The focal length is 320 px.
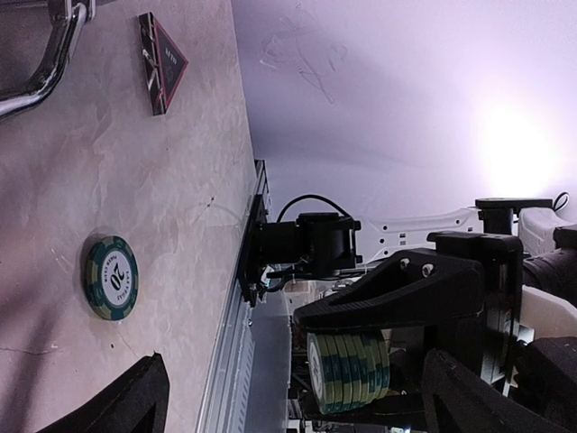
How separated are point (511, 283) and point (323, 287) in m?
0.731

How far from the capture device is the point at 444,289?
11.6cm

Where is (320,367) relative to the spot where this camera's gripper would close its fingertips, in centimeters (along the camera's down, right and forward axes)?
(0.7, 1.0, 1.8)

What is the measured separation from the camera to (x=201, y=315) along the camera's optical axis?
0.254 meters

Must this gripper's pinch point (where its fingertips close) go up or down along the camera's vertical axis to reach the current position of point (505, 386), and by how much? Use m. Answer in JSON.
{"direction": "down", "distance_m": 0.033}

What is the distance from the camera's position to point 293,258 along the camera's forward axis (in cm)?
45.8

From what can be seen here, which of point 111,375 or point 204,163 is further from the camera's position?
point 204,163

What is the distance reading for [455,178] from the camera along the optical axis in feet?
2.123

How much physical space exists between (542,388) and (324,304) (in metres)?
0.096

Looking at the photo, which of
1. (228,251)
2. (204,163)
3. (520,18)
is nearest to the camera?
(204,163)

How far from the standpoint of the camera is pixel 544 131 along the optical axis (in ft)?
1.863

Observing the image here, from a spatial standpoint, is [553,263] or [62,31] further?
[553,263]

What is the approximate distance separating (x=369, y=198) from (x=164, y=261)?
54.9cm

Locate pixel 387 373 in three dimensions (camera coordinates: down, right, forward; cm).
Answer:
(6.3, 3.9, 11.4)

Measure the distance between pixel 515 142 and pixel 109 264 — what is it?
2.558 ft

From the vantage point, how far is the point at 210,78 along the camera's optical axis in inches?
12.31

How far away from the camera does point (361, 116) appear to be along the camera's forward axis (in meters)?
0.580

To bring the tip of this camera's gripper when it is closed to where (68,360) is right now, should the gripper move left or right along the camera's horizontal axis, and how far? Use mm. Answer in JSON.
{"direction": "left", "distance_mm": 90}

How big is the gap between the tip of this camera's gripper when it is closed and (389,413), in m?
0.059

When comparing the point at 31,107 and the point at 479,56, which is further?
the point at 479,56

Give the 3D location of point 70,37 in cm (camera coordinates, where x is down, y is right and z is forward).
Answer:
(-6.2, -7.6, 7.9)

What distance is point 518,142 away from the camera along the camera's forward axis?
590 mm

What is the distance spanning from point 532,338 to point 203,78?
33.3 cm

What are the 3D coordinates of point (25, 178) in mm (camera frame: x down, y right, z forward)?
(-14, -95, 86)

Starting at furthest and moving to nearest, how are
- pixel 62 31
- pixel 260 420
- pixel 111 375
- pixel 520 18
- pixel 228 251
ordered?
pixel 520 18, pixel 260 420, pixel 228 251, pixel 111 375, pixel 62 31

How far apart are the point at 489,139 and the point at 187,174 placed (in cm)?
63.9

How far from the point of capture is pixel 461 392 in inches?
2.65
